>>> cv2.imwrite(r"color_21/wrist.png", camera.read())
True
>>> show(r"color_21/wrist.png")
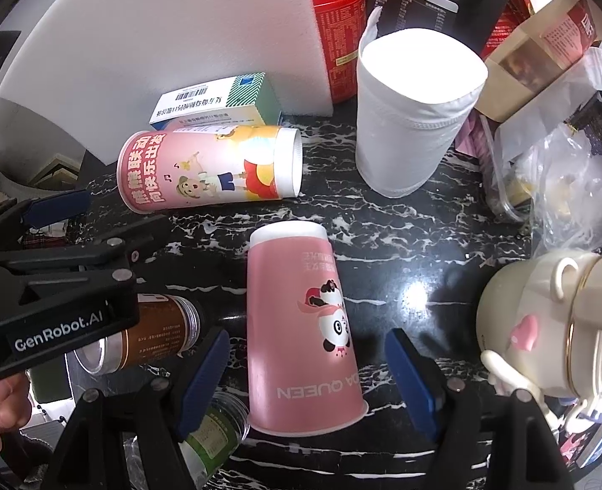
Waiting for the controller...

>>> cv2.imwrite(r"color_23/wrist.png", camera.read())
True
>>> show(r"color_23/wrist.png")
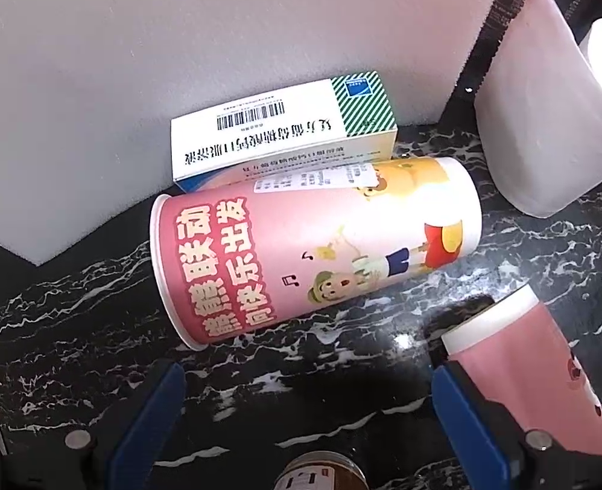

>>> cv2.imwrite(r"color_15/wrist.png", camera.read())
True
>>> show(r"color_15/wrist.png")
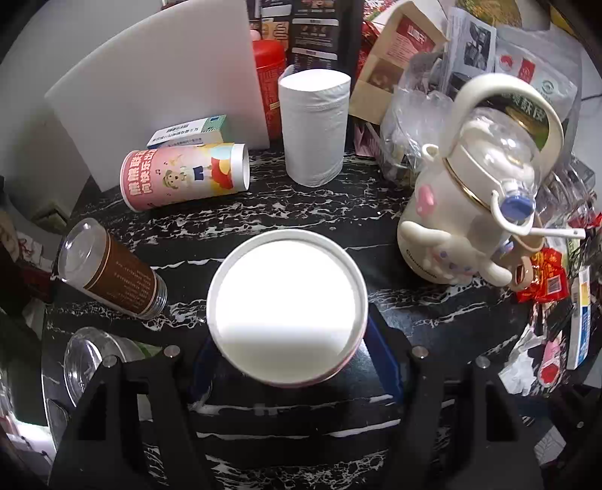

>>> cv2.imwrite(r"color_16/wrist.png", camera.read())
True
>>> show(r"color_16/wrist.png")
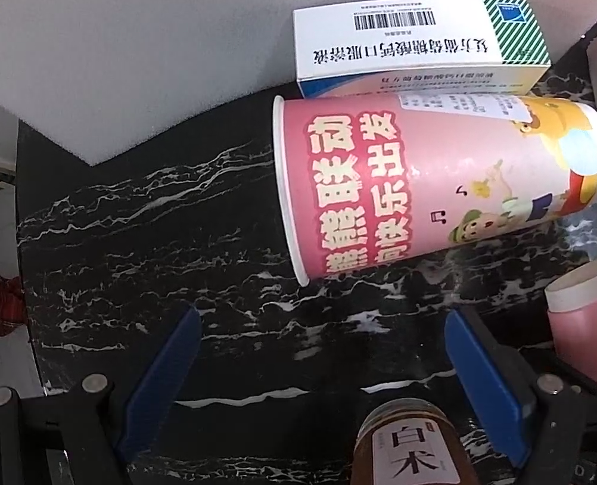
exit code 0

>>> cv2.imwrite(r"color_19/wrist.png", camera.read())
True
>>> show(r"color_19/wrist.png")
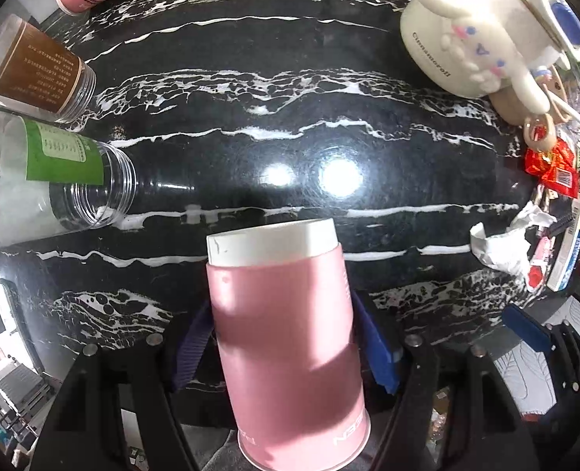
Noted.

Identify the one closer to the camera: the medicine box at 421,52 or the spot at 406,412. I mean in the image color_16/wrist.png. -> the medicine box at 421,52
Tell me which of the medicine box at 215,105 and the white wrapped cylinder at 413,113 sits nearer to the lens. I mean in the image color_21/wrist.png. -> the white wrapped cylinder
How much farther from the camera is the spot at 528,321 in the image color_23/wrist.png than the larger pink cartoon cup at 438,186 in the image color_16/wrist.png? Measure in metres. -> 0.03 m
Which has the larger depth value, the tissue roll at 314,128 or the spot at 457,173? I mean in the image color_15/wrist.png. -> the tissue roll at 314,128
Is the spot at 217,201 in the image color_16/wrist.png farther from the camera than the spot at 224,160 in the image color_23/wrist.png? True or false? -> true
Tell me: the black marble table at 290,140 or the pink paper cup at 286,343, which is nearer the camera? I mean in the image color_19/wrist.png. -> the pink paper cup
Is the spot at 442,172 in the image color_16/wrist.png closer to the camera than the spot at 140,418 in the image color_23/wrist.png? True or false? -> false
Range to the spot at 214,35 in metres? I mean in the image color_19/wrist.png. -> approx. 0.13 m
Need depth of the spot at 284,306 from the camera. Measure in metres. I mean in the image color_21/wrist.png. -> approx. 0.16 m
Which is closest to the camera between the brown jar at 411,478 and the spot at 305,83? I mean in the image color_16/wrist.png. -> the brown jar at 411,478
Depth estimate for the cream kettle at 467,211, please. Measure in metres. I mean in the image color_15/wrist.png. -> approx. 0.13 m
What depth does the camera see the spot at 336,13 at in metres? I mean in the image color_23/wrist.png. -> approx. 0.14 m
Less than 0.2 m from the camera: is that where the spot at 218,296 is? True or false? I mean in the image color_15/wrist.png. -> true
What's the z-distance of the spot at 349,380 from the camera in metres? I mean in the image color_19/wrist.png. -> approx. 0.09 m
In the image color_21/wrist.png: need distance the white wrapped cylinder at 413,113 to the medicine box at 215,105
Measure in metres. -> approx. 0.17 m
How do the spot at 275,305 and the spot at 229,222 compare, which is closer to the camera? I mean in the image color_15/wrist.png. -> the spot at 275,305
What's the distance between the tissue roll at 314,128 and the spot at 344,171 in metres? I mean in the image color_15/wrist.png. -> approx. 0.10 m
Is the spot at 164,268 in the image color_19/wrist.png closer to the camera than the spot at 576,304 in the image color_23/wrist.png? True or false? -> true
